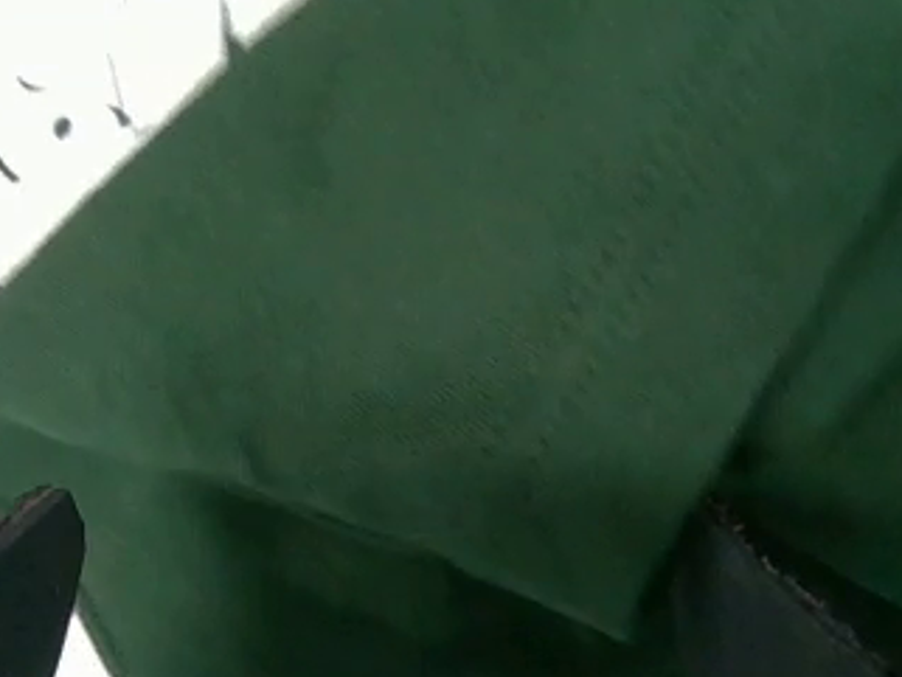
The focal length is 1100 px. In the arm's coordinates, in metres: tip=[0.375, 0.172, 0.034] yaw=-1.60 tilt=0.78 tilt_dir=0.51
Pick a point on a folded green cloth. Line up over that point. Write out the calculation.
Folded green cloth: pixel (644, 268)
Spot straight below the gripper: (379, 514)
Error right in the image: about 0.033 m
Error up in the image: about 0.035 m
Image right, in the arm's axes = (cos(yaw), sin(yaw)) = (cos(-1.60), sin(-1.60)) = (-0.029, -1.000)
Image up, in the arm's axes = (-sin(yaw), cos(yaw)) = (1.000, -0.029)
Move = error right * image right + error up * image up = 0.033 * (-0.029, -1.000) + 0.035 * (1.000, -0.029) = (0.034, -0.034) m
Goal = tip + move = (0.375, 0.172) + (0.034, -0.034) = (0.409, 0.138) m
Distance to move = sqrt(0.034^2 + (-0.034)^2) = 0.048 m
Lined up already (within 0.02 m)? 0.048 >= 0.02, so no
